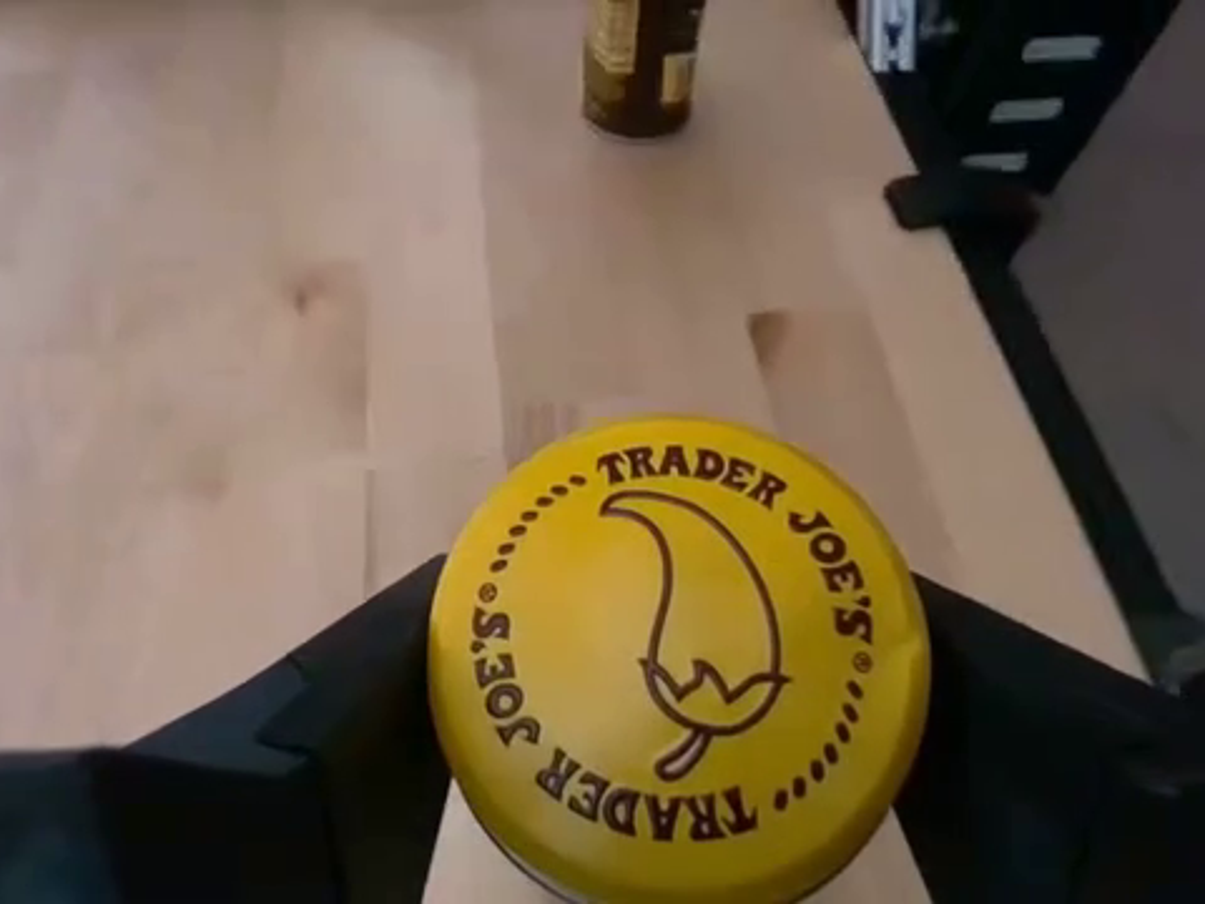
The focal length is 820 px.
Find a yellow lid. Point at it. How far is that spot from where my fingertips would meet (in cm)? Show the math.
Where the fingertips would meet: at (649, 603), depth ≈ 11.0 cm
Yellow lid: at (681, 649), depth ≈ 7.6 cm
Ahead = object depth − fingertip depth = 7.6 − 11.0 = -3.4 cm
Right of the fingertips ≈ 0.0 cm
Down from the fingertips ≈ -0.1 cm
Straight-line distance = √(ahead² + right² + down²) = √((-3.4)² + 0.0² + (-0.1)²) = 3.4 cm
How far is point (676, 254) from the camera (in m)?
0.32
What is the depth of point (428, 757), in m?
0.08
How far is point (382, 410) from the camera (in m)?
0.28
